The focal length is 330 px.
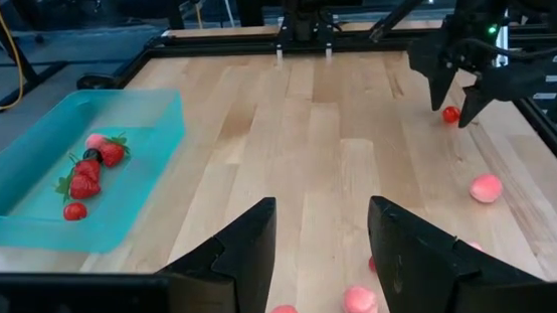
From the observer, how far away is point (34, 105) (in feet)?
8.85

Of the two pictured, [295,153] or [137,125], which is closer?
[295,153]

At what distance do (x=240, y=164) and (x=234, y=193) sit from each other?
0.06 metres

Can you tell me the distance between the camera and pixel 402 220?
0.08 metres

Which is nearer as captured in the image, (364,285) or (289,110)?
(364,285)

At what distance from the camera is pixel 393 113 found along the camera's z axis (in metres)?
0.53

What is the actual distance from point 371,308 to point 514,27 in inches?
30.50

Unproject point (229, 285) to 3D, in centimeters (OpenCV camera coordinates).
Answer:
(-0.8, 2.2, 5.6)

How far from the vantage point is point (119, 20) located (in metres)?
3.55

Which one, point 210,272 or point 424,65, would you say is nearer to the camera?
point 210,272

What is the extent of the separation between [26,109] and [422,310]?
10.903 feet

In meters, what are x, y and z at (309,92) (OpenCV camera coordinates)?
(0.057, -0.119, 0.604)

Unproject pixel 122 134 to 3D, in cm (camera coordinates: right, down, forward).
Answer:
(-26.0, -3.7, 54.8)

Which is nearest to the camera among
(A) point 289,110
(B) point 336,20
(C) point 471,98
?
(C) point 471,98

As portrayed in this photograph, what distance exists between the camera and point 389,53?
703 mm

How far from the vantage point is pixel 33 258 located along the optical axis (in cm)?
36.1

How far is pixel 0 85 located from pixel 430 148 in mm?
3838

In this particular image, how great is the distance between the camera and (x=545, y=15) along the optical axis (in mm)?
334

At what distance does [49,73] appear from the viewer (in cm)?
310.2

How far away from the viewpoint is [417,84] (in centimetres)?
59.8

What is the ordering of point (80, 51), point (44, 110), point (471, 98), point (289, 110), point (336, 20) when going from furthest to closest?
point (80, 51), point (44, 110), point (336, 20), point (289, 110), point (471, 98)

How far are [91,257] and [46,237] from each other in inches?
1.92

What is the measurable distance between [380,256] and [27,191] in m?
0.53
